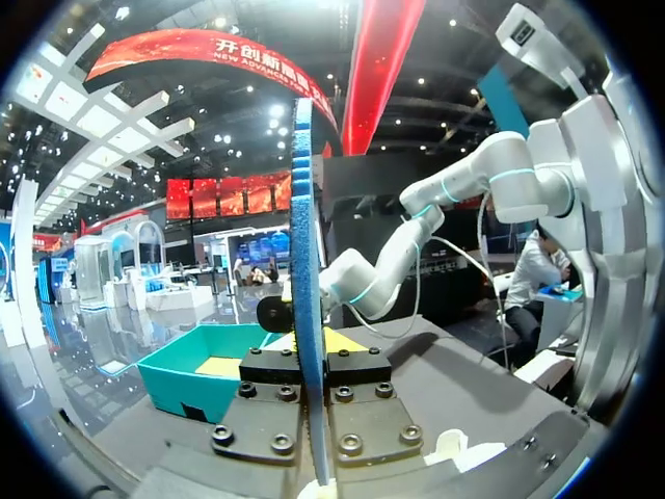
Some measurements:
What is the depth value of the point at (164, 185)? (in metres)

5.81

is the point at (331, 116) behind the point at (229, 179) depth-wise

no

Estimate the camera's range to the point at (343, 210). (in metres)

2.98

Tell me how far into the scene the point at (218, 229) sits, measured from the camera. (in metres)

6.20

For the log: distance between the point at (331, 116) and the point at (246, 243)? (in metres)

4.32

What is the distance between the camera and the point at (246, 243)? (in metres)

6.40

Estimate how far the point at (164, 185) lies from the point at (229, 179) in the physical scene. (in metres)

2.48

